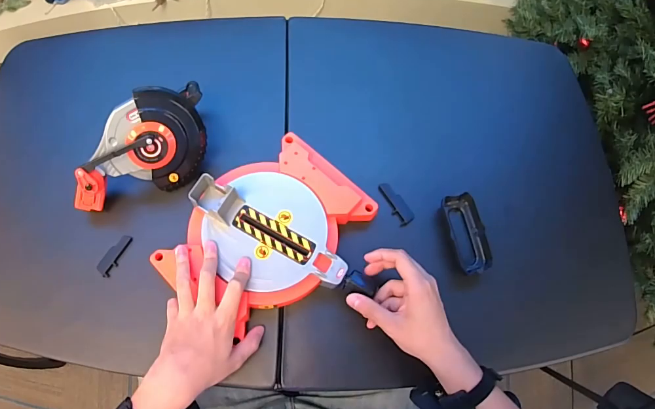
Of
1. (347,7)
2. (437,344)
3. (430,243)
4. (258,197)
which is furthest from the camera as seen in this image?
(347,7)

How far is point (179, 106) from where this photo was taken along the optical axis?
18.36 inches

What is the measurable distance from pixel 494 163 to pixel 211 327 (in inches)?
17.73

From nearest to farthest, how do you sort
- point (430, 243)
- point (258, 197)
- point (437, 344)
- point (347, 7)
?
point (437, 344)
point (258, 197)
point (430, 243)
point (347, 7)

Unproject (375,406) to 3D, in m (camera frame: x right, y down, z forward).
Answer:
(0.076, 0.279, 0.509)

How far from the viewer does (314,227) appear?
47.7cm

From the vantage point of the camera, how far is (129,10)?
111.0 centimetres

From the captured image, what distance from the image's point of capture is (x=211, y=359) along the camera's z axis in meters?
0.379

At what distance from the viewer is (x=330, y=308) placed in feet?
1.576

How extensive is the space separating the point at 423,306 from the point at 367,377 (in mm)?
120

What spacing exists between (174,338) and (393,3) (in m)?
1.187

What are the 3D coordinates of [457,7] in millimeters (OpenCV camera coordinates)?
(443, -615, 1142)

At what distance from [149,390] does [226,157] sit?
0.323 m

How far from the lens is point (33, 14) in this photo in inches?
40.58

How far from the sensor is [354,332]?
18.59 inches

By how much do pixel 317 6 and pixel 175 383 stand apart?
118.0 cm

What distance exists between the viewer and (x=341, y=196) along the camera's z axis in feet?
1.627

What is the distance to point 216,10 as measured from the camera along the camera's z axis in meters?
1.152

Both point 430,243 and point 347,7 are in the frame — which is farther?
point 347,7

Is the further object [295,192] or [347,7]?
[347,7]

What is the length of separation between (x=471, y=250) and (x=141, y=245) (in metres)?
0.439

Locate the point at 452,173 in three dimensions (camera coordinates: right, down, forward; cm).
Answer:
(18.1, -4.2, 55.8)
